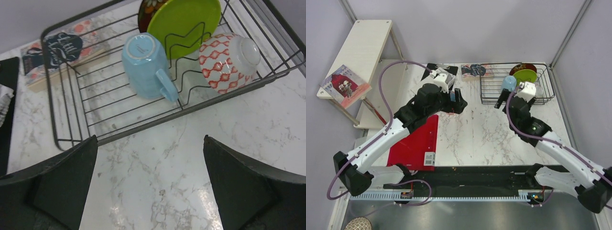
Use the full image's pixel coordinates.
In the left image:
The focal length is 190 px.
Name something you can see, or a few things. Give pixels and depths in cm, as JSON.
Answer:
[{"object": "red-and-white patterned bowl", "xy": [229, 54], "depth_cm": 29.2}, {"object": "dark red floral plate", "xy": [146, 11], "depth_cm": 34.6}]

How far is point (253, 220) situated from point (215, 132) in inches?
11.80

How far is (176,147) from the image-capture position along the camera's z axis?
366 mm

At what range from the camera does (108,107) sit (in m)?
0.411

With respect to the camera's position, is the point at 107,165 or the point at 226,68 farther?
the point at 107,165

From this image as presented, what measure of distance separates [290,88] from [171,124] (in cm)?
25.3

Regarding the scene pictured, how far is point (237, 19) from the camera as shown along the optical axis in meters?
0.444

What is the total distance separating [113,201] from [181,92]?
0.257 metres

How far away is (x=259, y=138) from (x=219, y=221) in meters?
0.167

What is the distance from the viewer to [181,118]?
1.257 feet

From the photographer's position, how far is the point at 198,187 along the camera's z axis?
0.338 meters

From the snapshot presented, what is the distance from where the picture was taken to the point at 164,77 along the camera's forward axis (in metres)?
0.307

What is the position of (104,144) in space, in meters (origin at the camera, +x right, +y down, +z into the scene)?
(-0.097, 0.059, 0.384)

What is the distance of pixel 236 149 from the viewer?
350 millimetres

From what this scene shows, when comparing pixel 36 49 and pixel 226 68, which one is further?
pixel 36 49

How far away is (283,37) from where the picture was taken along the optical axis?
0.419 m

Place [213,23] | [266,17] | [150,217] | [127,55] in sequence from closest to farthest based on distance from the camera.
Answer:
[127,55] < [150,217] < [213,23] < [266,17]

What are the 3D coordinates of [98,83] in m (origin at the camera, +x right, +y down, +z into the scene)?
(-0.124, -0.074, 0.434)
